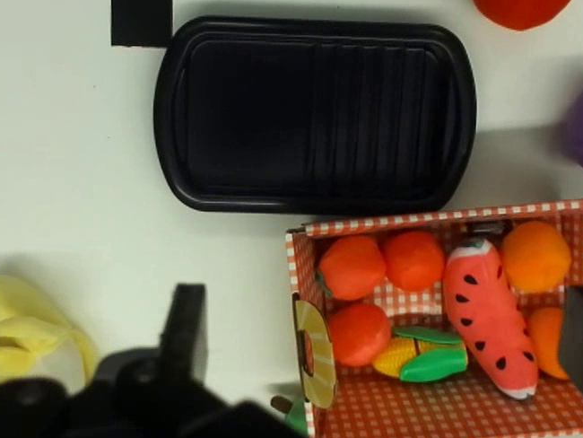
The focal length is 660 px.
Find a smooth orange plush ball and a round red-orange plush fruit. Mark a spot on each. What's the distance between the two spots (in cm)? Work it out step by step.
Smooth orange plush ball: pixel (535, 250), depth: about 52.8 cm
Round red-orange plush fruit: pixel (413, 253), depth: about 52.6 cm
Offset in the image plane: about 9.9 cm
Depth offset = 52.8 - 52.6 = 0.2 cm
Straight-line distance = sqrt(offset in the image plane^2 + depth offset^2) = sqrt(9.9^2 + 0.2^2) = 9.9 cm
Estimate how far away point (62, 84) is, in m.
0.540
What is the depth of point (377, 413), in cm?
52.9
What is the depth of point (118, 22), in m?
0.532
